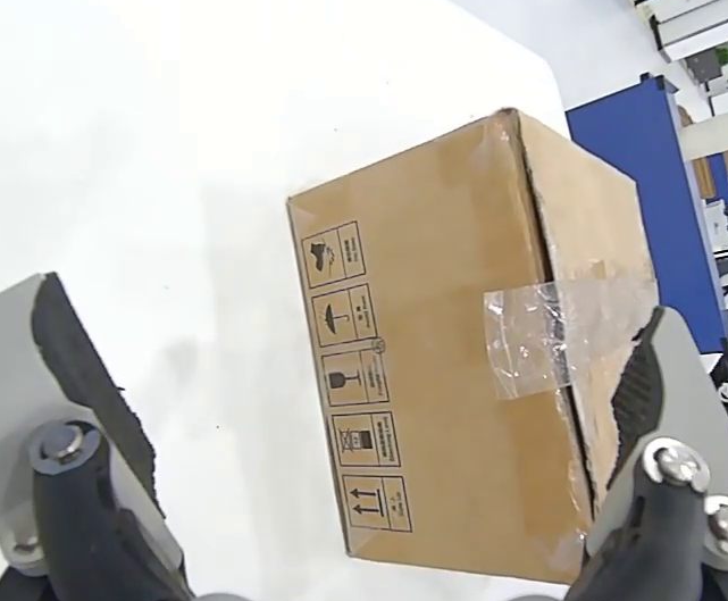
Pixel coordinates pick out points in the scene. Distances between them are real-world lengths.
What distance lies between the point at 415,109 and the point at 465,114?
4.83 inches

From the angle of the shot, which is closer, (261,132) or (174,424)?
(174,424)

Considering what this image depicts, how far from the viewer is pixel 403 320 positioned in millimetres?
308

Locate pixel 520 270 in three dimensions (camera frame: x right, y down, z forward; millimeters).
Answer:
(77, -15, 266)

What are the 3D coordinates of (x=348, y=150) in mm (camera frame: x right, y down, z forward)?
(-12, -118, 427)

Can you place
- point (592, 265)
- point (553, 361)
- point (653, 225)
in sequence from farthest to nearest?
1. point (653, 225)
2. point (592, 265)
3. point (553, 361)

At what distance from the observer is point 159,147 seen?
0.289m

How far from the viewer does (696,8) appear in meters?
6.097

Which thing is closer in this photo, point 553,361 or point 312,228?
point 553,361

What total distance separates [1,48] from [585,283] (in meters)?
0.302

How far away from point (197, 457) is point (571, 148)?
0.936 feet

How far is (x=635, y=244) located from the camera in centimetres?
44.2

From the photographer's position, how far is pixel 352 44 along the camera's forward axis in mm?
459

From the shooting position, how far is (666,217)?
3.795 ft

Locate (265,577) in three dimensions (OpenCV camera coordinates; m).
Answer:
(-0.053, 0.149, 0.293)

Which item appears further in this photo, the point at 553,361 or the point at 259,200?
the point at 259,200

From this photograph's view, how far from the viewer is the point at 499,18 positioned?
9.339 feet

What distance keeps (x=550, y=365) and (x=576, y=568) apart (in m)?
0.098

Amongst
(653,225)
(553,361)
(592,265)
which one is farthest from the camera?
(653,225)

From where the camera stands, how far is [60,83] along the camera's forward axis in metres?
0.251

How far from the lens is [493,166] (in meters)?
0.270

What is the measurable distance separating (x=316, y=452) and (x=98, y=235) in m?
0.179

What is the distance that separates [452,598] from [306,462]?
0.196 metres
